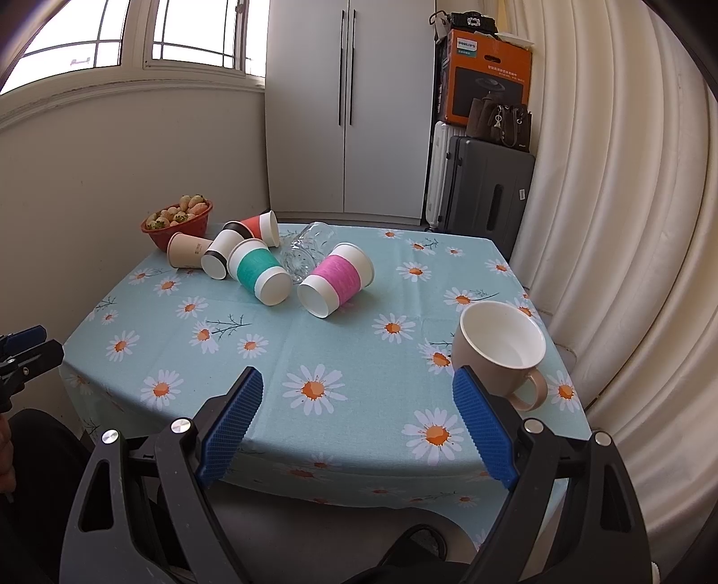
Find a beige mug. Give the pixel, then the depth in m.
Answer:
(501,353), 0.293 m

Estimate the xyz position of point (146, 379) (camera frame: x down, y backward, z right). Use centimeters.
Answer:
(10.1, -26.1, -26.2)

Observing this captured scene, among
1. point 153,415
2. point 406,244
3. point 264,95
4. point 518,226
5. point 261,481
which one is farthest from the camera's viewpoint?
point 264,95

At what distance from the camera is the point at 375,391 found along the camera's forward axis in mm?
277

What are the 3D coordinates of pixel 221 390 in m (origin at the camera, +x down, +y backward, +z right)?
(0.101, -0.267, -0.147)

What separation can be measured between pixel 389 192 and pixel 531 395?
5.193ft

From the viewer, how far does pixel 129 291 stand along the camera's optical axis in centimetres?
40.3

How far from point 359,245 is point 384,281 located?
0.137 m

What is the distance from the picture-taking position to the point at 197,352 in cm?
30.7

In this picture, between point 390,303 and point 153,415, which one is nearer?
point 153,415

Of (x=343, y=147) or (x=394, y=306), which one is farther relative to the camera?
(x=343, y=147)

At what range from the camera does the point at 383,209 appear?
5.595 feet

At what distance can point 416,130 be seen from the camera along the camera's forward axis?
54.01 inches

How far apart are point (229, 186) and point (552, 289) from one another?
1623 mm

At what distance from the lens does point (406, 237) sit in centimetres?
58.1

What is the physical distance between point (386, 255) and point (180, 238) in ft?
1.300

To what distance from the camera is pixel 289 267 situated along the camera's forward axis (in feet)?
1.404

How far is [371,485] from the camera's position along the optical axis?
0.803ft
